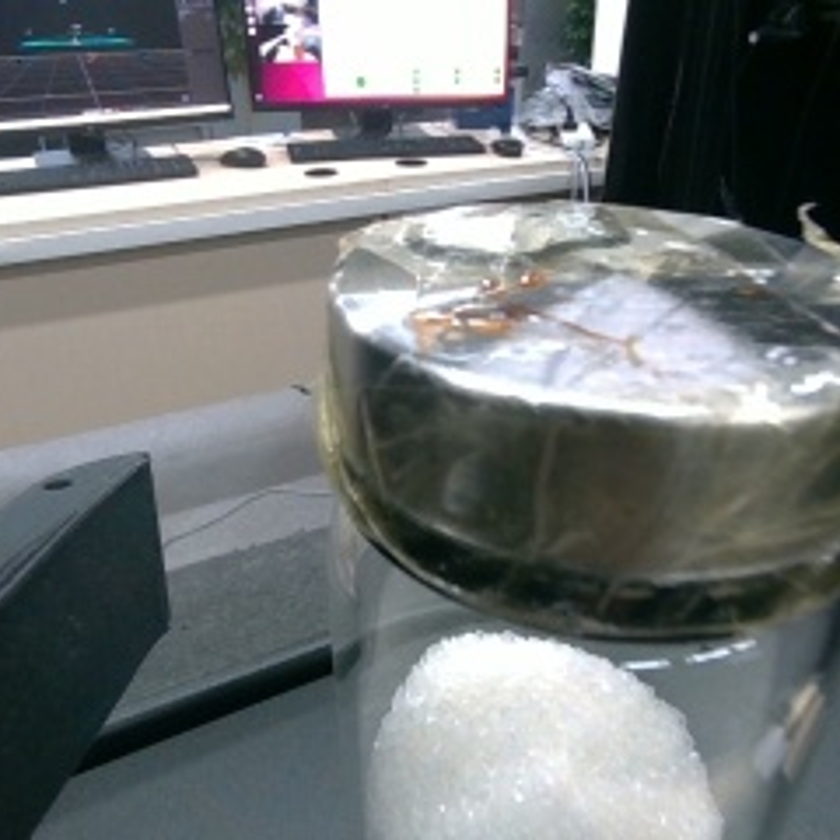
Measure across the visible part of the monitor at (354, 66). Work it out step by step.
Physical size ≈ 60.5 cm
Endpoints: (250, 66), (509, 66)
Apparent size = 509 - 250 = 259 px
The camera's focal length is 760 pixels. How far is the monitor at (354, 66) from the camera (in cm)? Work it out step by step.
Distance = focal length · physical size / apparent size = 760 · 60.5 / 259 = 177.5 cm
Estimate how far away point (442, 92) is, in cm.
182.1
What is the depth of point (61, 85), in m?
1.59
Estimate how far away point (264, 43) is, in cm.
166.7
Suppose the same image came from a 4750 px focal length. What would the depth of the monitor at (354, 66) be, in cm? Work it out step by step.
Distance = focal length · physical size / apparent size = 4750 · 60.5 / 259 = 1109.6 cm
